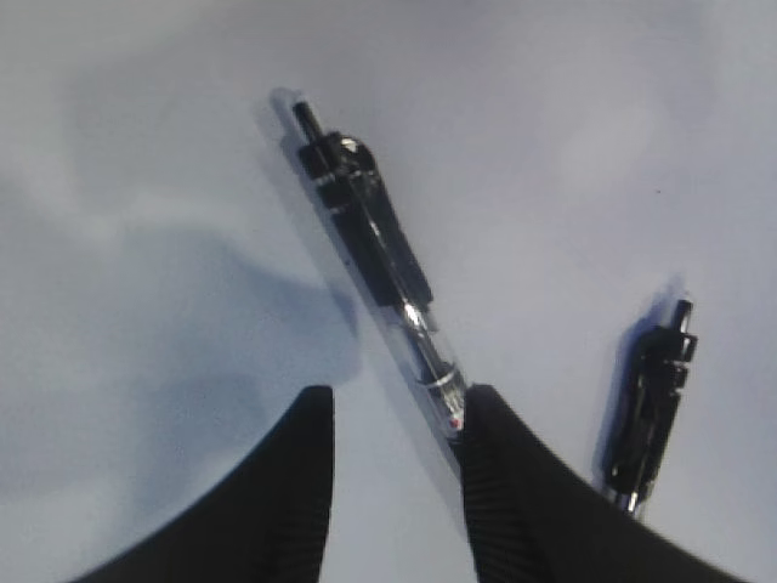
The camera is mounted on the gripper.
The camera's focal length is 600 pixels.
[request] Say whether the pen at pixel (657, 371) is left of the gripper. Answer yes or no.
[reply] No.
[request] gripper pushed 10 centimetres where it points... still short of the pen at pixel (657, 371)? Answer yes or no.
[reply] No.
